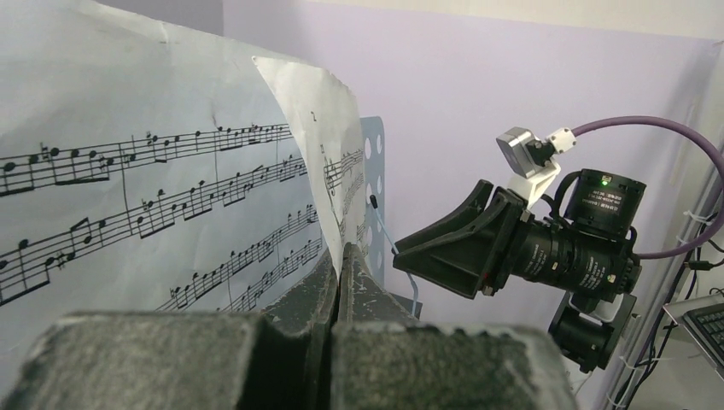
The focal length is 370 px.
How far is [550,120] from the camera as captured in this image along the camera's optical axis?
2.487ft

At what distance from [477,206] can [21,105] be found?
1.149 ft

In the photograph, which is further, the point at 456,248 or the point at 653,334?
the point at 653,334

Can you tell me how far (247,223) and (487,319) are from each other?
84.2 cm

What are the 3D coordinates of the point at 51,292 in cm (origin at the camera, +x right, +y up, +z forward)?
(-8.0, -2.2, 9.4)

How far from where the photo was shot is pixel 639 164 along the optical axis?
2.456ft

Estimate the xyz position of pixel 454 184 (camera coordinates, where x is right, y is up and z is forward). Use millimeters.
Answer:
(209, 50, 821)

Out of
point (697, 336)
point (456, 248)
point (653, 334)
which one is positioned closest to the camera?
point (456, 248)

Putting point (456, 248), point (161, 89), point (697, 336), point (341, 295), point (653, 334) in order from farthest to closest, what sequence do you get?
point (653, 334)
point (697, 336)
point (456, 248)
point (161, 89)
point (341, 295)

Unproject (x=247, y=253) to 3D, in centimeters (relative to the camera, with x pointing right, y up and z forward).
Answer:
(-5.2, -2.1, 16.9)

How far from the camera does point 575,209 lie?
352 millimetres

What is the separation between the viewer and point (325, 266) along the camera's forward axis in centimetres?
11.3

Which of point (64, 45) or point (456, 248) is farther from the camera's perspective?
point (456, 248)

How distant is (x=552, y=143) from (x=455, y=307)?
25.55 inches

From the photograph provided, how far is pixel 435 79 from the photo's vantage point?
2.571 ft

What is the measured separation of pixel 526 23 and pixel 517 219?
588 mm

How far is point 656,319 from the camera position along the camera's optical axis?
76.2 cm

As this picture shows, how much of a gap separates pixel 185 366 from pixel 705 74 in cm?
98.3

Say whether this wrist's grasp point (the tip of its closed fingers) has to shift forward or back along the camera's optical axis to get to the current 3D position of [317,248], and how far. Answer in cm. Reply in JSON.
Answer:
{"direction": "forward", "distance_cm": 8.4}

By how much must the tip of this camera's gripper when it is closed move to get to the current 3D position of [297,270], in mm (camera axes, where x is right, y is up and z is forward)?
(-30, -19, 63)

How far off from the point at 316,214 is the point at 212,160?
0.093 m

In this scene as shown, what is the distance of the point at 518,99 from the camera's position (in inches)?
29.96

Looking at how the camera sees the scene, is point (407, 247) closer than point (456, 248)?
No

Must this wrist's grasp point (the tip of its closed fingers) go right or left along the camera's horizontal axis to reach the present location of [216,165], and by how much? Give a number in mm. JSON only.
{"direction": "left", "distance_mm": 54}

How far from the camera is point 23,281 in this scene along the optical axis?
88 mm

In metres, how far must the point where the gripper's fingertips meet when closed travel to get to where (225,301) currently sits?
0.056

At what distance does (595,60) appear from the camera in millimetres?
722
